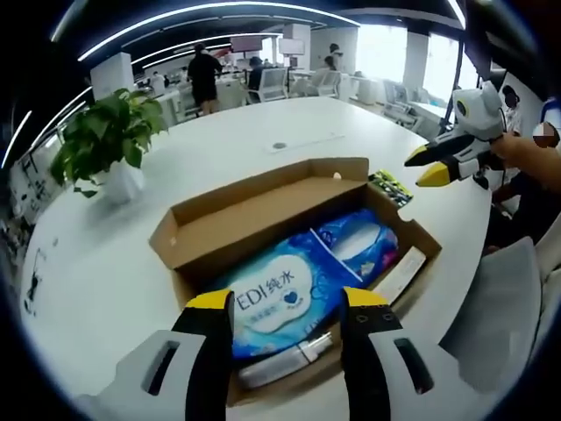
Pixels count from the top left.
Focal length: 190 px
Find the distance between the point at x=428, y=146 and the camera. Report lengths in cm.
21.3 centimeters

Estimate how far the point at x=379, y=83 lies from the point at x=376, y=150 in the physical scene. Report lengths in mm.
4744 millimeters

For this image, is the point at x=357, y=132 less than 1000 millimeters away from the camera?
Yes

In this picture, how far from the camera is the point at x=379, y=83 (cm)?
351.9 centimeters

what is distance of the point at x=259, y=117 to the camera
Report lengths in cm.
74.3 centimeters

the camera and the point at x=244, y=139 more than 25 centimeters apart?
Yes

